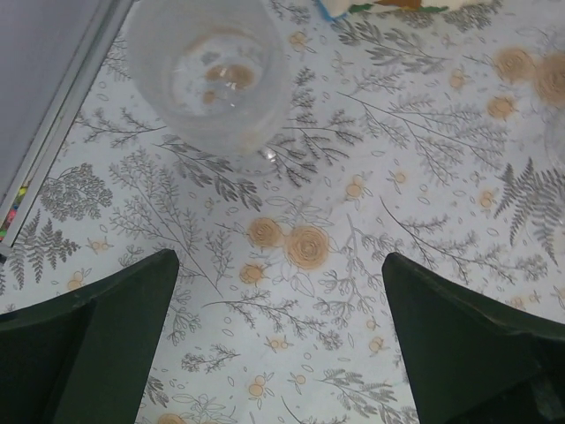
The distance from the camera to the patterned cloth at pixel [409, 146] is 302 millimetres.
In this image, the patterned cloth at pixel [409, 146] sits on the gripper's right.
